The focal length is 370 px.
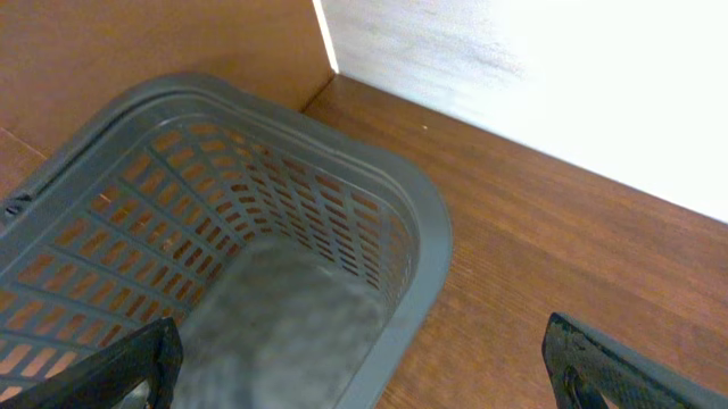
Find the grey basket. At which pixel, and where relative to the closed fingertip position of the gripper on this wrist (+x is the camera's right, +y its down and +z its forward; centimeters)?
(427,227), offset (3.9, -2.0, 13.3)

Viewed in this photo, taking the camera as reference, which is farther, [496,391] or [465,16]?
[465,16]

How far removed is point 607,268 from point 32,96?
0.654 meters

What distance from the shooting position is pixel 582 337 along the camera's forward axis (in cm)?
7.7

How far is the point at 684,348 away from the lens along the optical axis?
0.420 meters

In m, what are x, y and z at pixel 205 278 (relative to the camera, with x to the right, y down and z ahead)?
(-0.215, 0.099, 0.494)

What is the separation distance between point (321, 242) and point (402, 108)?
31.1cm

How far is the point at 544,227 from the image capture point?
50.8cm

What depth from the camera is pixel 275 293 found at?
496mm

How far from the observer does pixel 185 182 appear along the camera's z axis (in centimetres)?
38.7

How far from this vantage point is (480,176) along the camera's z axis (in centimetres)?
55.8

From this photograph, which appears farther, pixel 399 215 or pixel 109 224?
pixel 109 224

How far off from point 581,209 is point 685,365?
0.688ft

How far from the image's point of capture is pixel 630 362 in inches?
2.63

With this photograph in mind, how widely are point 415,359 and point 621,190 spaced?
0.374m

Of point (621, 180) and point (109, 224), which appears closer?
point (109, 224)

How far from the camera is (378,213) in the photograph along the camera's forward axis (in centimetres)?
28.0

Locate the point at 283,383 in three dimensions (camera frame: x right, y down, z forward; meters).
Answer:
(-0.097, 0.213, 0.437)
